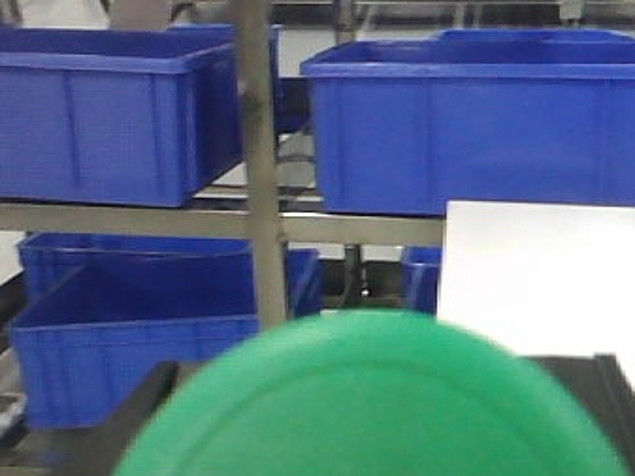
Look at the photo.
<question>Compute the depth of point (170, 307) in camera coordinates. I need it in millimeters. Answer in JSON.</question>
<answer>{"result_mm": 1690}</answer>
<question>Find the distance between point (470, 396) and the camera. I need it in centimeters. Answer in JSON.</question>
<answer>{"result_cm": 7.4}</answer>
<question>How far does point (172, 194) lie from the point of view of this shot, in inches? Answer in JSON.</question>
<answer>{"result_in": 42.0}</answer>
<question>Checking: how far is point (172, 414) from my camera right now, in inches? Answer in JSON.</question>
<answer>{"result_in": 3.0}</answer>
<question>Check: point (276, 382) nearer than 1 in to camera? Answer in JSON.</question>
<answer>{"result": false}</answer>
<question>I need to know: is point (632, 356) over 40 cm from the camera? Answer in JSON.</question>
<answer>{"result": true}</answer>
